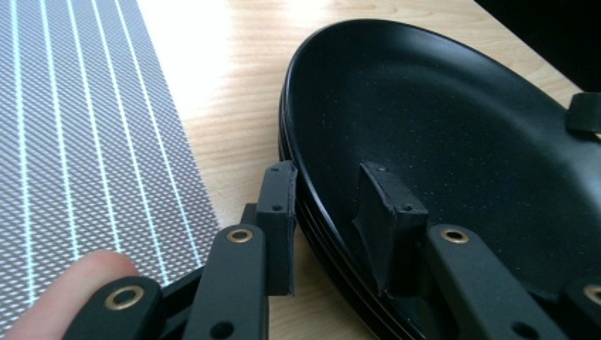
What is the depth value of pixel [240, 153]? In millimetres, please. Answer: 159
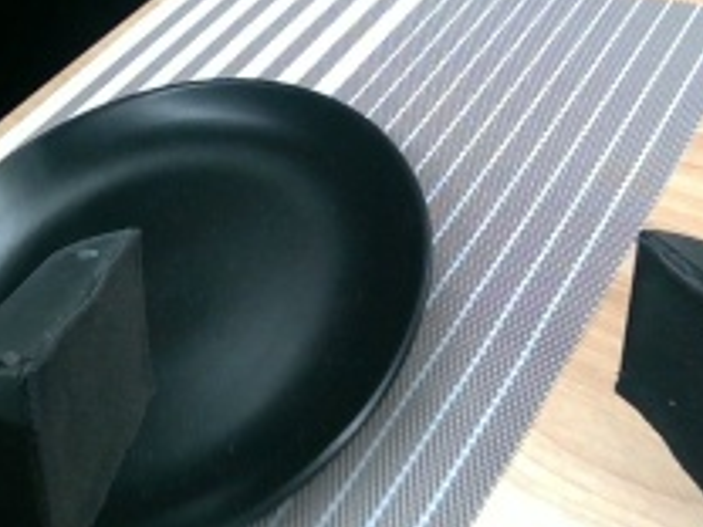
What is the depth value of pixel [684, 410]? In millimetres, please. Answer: 88
